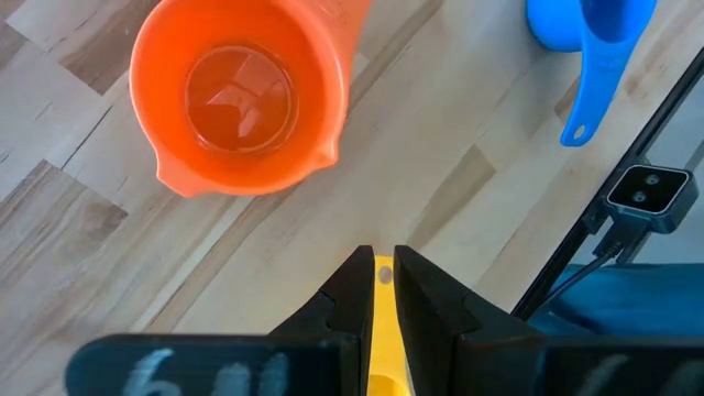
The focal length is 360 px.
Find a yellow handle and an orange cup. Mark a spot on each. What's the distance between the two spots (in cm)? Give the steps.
Yellow handle: pixel (387, 361), depth ≈ 21.2 cm
Orange cup: pixel (240, 70), depth ≈ 18.6 cm
Difference in the image plane ≈ 18.2 cm
Depth difference = 21.2 − 18.6 = 2.6 cm
Distance = √(difference in the image plane² + depth difference²) = √(18.2² + 2.6²) = 18.4 cm
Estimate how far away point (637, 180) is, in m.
0.293
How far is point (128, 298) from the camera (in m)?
0.191
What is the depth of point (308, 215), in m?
0.220
